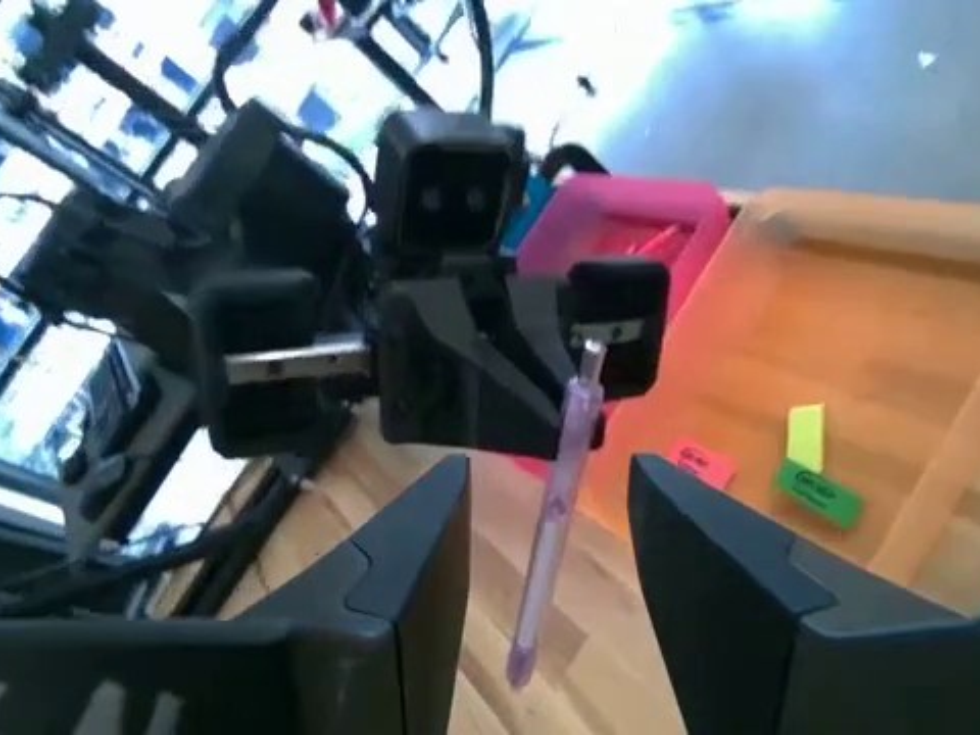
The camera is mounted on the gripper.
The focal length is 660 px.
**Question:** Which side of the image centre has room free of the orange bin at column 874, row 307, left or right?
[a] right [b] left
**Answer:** b

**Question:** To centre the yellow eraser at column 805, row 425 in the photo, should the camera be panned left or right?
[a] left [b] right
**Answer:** b

